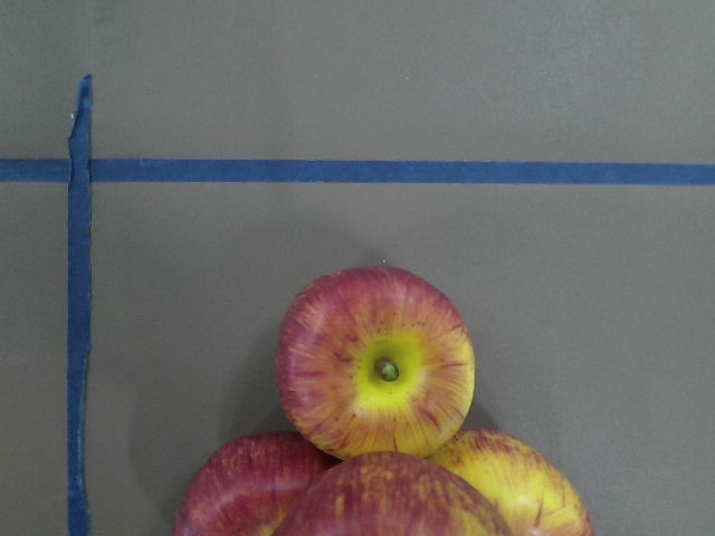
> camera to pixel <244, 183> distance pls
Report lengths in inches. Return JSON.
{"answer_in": 8.8}
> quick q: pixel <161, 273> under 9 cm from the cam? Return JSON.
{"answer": false}
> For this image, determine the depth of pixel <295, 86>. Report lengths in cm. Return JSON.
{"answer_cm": 22.5}
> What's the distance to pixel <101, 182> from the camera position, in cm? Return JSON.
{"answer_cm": 22.0}
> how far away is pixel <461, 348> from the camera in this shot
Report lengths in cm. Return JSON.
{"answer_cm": 17.4}
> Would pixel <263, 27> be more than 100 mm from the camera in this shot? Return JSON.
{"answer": true}
